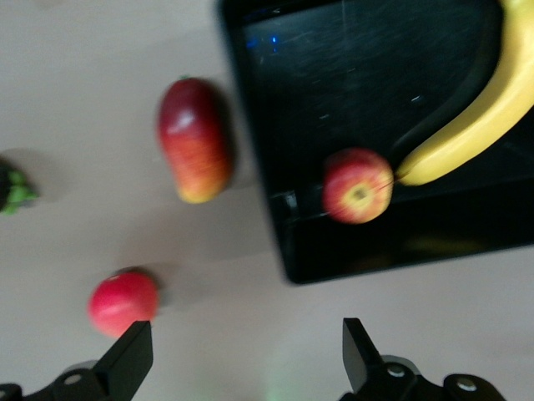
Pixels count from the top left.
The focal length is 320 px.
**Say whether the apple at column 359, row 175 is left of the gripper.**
No

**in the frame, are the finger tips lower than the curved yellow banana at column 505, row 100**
Yes

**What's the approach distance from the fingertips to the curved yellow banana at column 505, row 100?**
109 mm

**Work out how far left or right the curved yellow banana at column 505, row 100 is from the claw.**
Right 201 mm

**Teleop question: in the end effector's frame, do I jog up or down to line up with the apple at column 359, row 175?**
Up

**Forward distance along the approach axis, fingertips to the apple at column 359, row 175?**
137 mm

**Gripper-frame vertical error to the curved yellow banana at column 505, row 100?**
Up 137 mm

